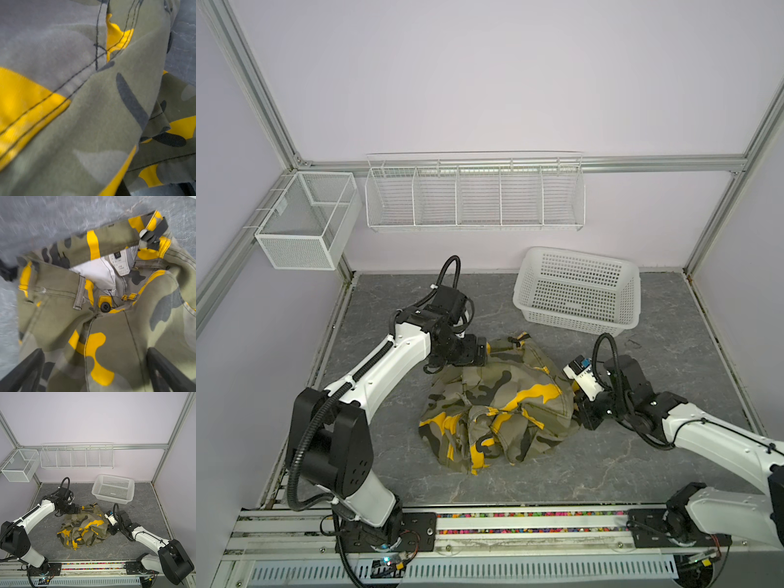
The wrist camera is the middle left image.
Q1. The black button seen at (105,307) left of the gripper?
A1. No

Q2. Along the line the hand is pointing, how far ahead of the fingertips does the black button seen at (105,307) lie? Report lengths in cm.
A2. The black button seen at (105,307) is 10.1 centimeters ahead.

